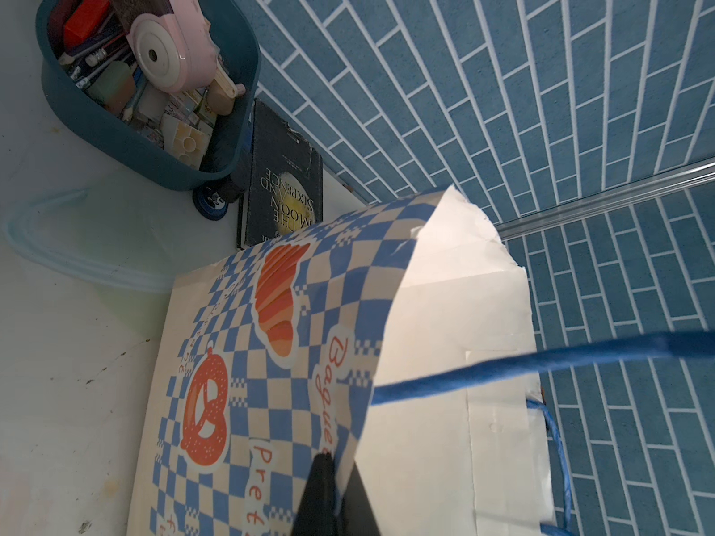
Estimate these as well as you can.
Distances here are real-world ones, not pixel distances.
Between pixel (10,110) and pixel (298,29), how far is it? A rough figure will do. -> Approximately 32 centimetres.
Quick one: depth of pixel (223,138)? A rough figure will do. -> Approximately 35 centimetres.
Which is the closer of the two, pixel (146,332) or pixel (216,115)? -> Pixel (146,332).
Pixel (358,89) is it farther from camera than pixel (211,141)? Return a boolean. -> True
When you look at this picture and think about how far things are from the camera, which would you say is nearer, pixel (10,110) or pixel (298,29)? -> Pixel (10,110).
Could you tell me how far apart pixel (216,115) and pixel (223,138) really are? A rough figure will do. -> Approximately 5 centimetres.
